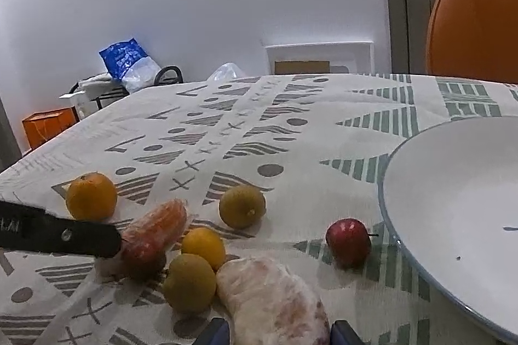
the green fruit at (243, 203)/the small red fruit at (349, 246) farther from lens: green fruit
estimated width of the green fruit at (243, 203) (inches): 1.1
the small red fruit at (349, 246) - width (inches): 0.8
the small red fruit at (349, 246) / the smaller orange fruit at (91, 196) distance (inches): 7.2
